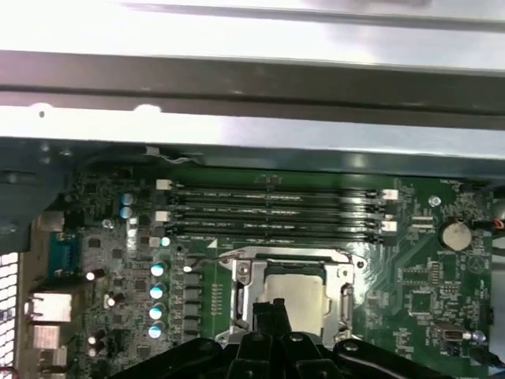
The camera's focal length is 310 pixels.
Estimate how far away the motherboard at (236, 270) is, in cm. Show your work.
Real span: about 30.4 cm
Edge pixels: (48, 271), (490, 270)
Span in pixels = sqrt((490 - 48)^2 + (271 - 270)^2) = 442 px
Depth = focal length * real span / span in pixels = 310 * 30.4 / 442 = 21.3 cm
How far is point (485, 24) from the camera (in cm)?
24.9
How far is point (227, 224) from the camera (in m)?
0.215
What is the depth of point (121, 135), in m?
0.069
